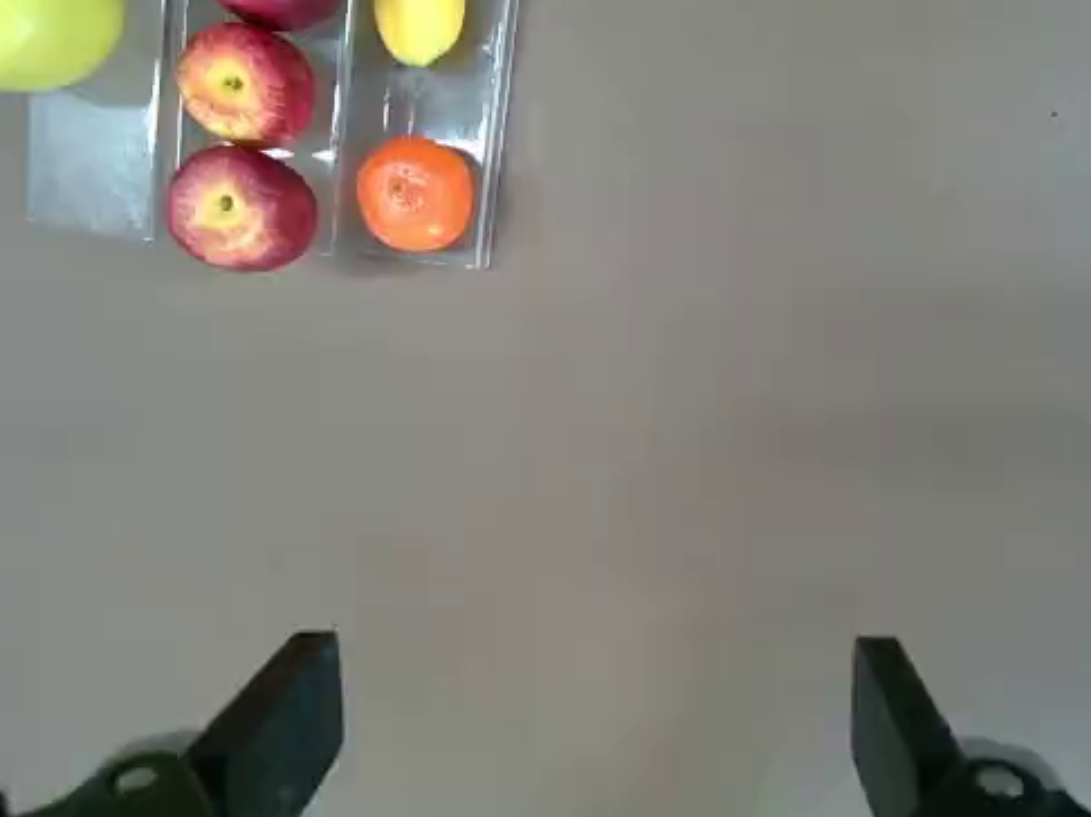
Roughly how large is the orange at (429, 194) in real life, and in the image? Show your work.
Physical size ≈ 7.3 cm
Opposite edges: (358, 194), (472, 194)
Apparent size = 472 − 358 = 114 px
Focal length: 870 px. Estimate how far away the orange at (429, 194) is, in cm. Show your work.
Distance from the camera = focal length × physical size / apparent size = 870 × 7.3 / 114 = 55.7 cm
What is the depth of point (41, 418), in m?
0.68
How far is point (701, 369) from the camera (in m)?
0.65
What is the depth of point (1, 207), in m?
0.65
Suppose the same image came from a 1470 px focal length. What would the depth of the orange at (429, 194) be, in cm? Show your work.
Distance from the camera = focal length × physical size / apparent size = 1470 × 7.3 / 114 = 94.1 cm
